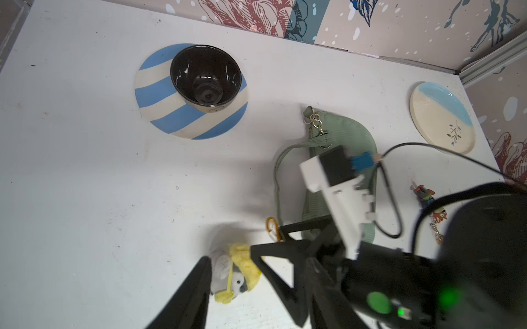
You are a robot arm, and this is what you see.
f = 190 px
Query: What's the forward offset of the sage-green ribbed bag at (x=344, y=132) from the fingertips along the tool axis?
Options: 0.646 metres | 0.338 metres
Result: 0.338 metres
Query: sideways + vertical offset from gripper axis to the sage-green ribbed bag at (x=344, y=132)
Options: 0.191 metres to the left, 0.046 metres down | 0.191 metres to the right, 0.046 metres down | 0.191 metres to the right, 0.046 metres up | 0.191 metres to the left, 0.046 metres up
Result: 0.191 metres to the right, 0.046 metres down
